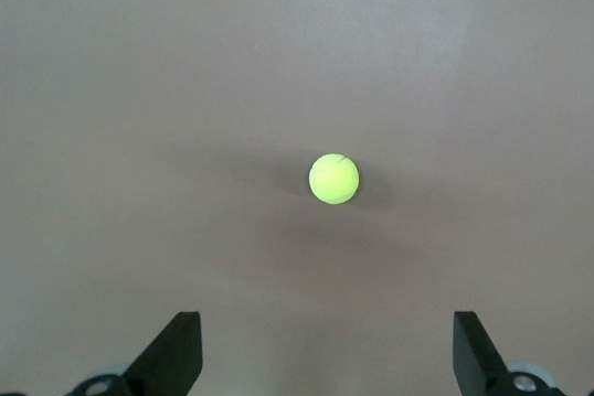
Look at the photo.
Query: What is the distance that the fingertips are from the tennis ball? Use a full sentence.
Result: Distance from the claw tips to the tennis ball is estimated at 0.384 m.
